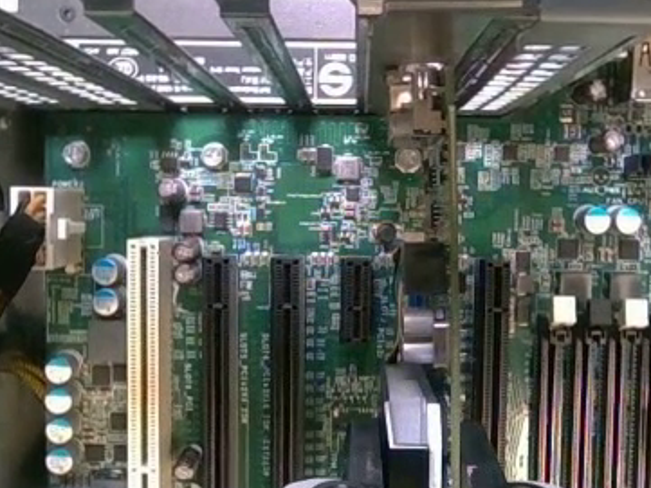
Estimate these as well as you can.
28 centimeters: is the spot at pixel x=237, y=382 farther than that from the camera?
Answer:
no
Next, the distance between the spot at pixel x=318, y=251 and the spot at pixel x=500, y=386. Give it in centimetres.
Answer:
6.8
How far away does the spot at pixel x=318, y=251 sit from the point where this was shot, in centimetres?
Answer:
21.5
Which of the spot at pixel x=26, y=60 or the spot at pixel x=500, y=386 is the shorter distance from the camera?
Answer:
spot at pixel x=26, y=60
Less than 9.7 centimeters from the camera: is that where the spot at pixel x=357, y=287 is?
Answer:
no
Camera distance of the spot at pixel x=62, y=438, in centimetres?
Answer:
21.4
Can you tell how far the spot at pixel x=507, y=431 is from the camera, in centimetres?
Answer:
21.3
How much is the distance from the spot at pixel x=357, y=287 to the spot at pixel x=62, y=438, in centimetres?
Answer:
9.9
